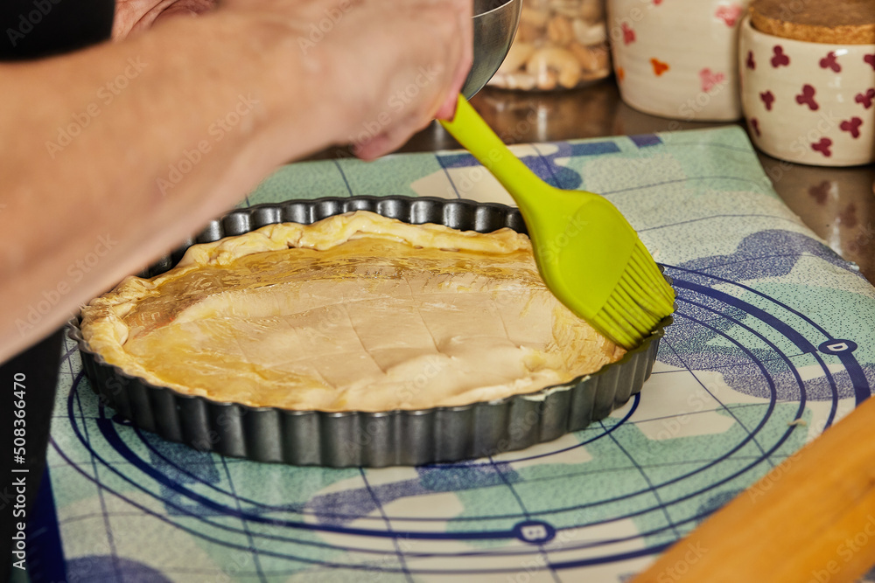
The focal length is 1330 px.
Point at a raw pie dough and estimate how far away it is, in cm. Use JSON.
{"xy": [349, 320], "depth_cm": 64.0}
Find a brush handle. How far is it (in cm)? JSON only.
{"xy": [493, 153], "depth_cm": 60.3}
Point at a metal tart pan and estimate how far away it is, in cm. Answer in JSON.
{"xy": [366, 427], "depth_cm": 55.5}
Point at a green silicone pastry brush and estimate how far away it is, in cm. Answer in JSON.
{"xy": [576, 242], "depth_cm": 63.1}
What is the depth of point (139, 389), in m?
0.576
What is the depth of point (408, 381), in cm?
58.6
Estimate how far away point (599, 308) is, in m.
0.628
